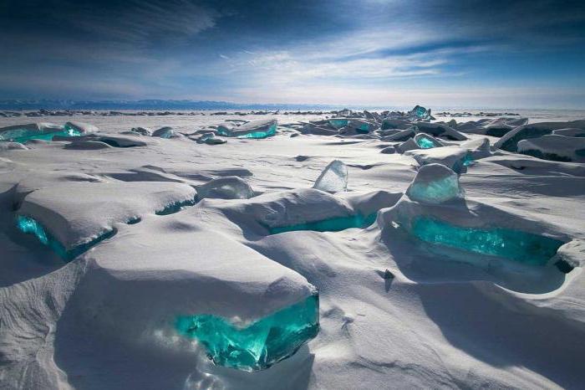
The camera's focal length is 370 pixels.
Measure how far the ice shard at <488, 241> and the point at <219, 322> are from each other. My estimate is 164.2 cm.
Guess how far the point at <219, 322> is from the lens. About 138.8 cm.
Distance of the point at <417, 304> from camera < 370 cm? yes
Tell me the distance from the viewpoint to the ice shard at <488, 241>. Maybe 218.6 cm.
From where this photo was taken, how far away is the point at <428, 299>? It's about 173.8 cm away.
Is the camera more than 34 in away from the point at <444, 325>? yes
